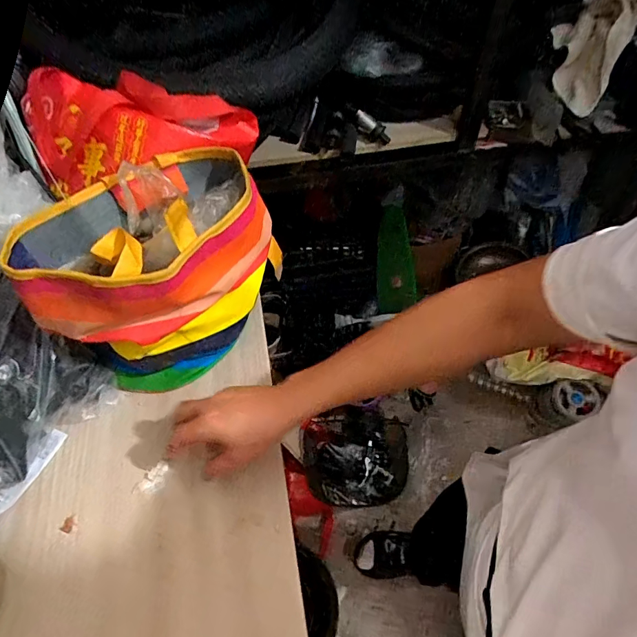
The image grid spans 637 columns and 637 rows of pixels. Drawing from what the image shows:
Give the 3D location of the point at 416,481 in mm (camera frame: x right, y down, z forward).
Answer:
(308, 511, 1333)

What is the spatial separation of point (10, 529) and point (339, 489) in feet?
3.185

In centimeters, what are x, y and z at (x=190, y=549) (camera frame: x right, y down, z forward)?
(-14.3, 25.9, 48.2)

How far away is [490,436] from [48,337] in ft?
4.199

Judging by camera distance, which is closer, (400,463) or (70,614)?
(70,614)

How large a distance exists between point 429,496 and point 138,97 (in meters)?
1.269

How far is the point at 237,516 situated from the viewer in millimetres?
499

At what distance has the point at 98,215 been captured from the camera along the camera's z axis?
0.500 metres

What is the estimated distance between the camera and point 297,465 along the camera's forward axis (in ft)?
4.403

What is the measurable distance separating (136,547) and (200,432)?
0.161m

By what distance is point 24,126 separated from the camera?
574mm

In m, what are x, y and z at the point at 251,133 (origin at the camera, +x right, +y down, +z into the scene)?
(-0.095, -0.259, 0.596)

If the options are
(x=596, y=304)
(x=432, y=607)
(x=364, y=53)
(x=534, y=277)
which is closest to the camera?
(x=596, y=304)

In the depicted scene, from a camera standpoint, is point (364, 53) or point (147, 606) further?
point (364, 53)

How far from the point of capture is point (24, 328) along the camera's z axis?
0.505 meters

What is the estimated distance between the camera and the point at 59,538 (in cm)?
48.9

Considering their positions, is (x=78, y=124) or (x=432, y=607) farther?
(x=432, y=607)

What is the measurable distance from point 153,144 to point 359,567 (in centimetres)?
118.8

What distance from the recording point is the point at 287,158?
870mm

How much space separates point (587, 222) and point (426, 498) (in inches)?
49.27

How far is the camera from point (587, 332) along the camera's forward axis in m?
0.307

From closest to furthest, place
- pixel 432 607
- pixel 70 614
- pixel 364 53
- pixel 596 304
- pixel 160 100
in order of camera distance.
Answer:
pixel 596 304 → pixel 70 614 → pixel 160 100 → pixel 364 53 → pixel 432 607

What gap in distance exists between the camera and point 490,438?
137.4 cm
